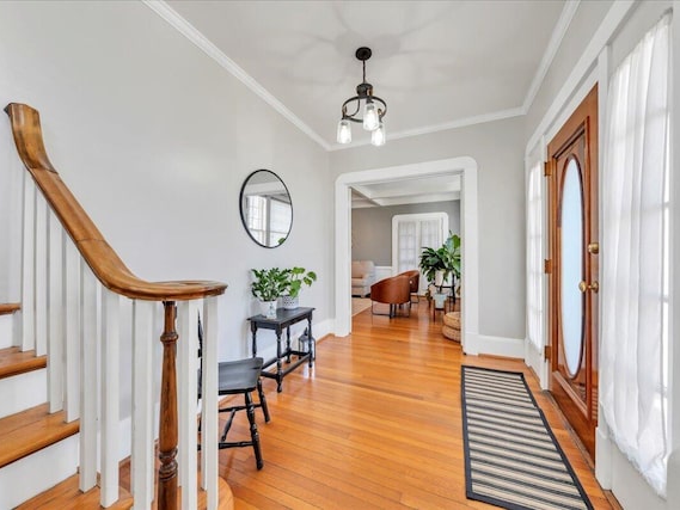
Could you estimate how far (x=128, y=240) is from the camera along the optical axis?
5.28 ft

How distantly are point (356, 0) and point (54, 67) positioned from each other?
1643mm

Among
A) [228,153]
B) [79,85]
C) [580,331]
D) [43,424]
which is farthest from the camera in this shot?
[228,153]

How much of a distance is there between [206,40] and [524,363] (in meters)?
4.00

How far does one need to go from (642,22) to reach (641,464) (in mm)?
1684

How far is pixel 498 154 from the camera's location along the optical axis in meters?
3.10

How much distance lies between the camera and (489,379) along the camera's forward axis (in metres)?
2.54

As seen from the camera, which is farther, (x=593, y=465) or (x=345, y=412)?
(x=345, y=412)

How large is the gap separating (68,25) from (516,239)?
3.74m

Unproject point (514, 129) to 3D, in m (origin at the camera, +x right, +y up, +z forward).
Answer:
(1.88, 1.35, 3.05)

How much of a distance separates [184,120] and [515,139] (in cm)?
316

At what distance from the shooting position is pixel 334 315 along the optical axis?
394cm

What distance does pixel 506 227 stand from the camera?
3081 millimetres

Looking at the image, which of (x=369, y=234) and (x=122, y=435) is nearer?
(x=122, y=435)

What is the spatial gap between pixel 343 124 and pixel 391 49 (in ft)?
2.26

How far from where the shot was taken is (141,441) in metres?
0.88

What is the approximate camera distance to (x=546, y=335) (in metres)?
2.31

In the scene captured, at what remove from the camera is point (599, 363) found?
140cm

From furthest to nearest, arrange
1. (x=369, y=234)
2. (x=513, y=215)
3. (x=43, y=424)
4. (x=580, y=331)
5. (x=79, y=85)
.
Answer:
(x=369, y=234) > (x=513, y=215) > (x=580, y=331) > (x=79, y=85) > (x=43, y=424)

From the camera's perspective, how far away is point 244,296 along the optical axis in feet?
8.11

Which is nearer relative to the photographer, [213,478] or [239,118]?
[213,478]

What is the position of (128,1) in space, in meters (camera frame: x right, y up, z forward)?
(-1.21, 1.45, 1.64)

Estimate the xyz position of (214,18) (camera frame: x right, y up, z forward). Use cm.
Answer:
(-83, 157, 190)
